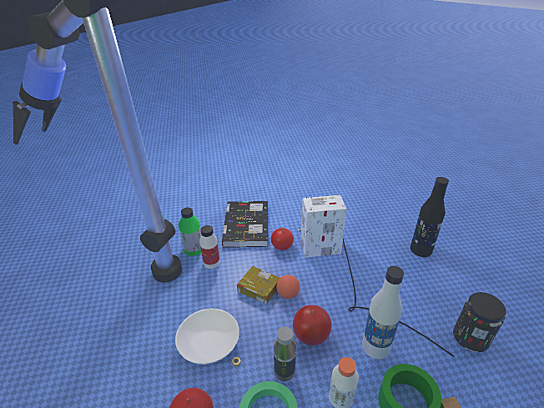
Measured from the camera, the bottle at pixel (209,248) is 0.964 m away.
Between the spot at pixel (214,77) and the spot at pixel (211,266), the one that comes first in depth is the spot at pixel (211,266).
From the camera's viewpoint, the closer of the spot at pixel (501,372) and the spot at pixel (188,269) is the spot at pixel (501,372).
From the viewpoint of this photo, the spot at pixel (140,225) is 1.155 m away.
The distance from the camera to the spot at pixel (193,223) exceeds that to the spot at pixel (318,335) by 0.219 m.
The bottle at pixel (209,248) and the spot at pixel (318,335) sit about 0.353 m from each other.
